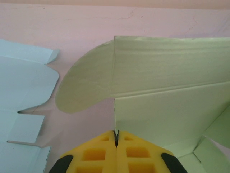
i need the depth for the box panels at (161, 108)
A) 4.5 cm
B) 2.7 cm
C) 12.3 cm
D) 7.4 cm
C) 12.3 cm

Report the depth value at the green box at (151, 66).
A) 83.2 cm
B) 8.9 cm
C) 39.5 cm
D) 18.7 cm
B) 8.9 cm

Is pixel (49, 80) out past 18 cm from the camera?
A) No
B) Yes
B) Yes

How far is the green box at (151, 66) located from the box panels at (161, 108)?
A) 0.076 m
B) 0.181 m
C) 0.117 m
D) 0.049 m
D) 0.049 m

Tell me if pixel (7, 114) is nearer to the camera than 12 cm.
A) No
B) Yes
A) No

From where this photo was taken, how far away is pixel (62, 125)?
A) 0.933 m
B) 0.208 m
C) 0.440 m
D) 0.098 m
B) 0.208 m

